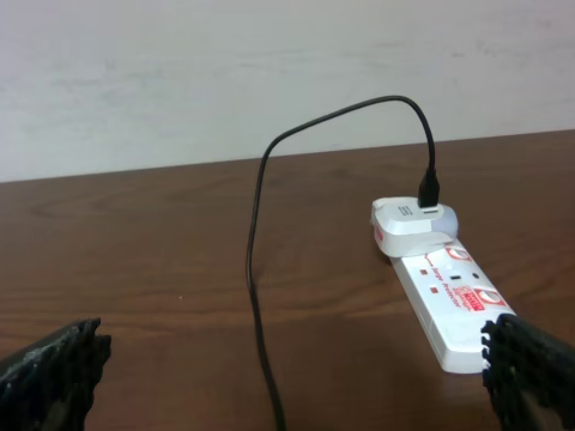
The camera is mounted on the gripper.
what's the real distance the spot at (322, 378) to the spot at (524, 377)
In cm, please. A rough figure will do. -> 21 cm
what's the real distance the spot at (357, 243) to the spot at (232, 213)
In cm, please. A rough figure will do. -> 16 cm
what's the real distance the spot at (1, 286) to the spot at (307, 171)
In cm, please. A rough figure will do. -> 39 cm
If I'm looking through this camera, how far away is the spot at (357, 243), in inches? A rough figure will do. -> 16 in
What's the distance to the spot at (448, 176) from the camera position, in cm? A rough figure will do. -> 50 cm
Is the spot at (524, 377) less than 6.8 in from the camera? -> yep
